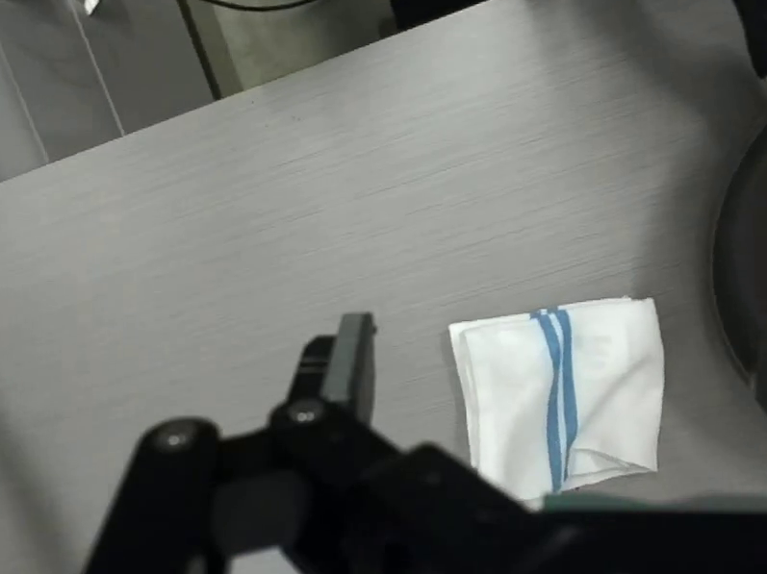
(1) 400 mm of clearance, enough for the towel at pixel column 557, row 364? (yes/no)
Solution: Yes
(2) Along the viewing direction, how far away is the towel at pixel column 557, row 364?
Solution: Measured from the camera, the towel at pixel column 557, row 364 is 583 mm away.
